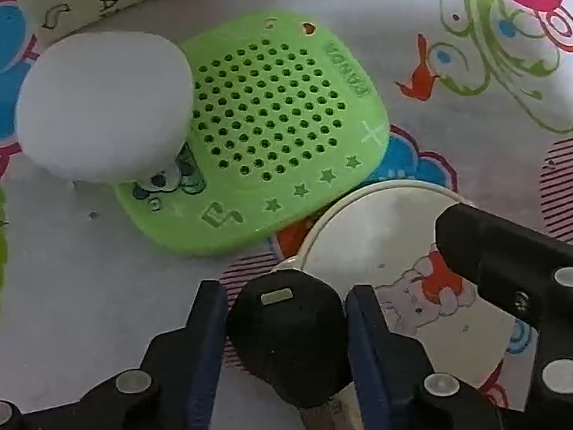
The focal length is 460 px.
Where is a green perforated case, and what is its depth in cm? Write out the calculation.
Location: (268, 131)
Endpoints: (116, 195), (362, 69)
Size in the image = √((362 - 116)² + (195 - 69)²) = 276 px
Actual size ≈ 9.1 cm
Depth = focal length × actual size / size in the image = 460 × 9.1 / 276 = 15.2 cm
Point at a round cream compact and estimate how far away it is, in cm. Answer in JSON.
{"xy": [382, 244], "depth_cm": 13.5}
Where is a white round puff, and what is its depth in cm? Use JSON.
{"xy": [102, 105], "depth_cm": 12.1}
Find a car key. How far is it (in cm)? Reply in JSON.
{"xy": [289, 339], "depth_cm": 11.1}
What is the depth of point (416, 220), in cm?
13.9
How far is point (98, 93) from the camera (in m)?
0.12
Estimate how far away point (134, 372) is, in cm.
7.7
